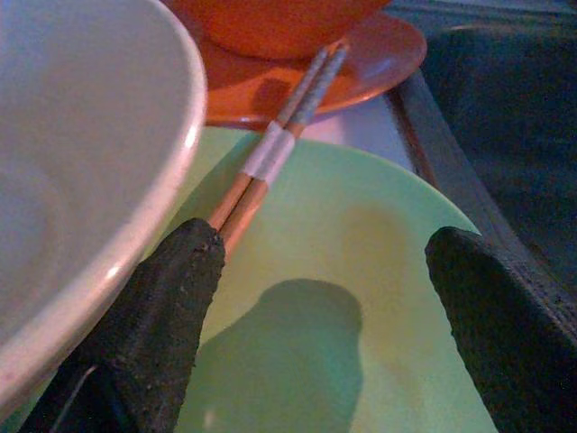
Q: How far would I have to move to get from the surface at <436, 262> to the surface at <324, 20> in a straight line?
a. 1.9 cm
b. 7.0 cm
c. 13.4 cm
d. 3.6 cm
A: c
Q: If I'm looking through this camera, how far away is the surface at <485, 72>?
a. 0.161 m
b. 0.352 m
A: b
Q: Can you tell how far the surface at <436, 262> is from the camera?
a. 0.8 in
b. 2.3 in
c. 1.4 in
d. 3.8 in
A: d
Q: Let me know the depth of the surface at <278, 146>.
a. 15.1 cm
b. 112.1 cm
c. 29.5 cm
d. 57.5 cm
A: a
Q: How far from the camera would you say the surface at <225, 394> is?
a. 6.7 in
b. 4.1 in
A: b
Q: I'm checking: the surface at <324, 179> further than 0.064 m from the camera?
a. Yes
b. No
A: a
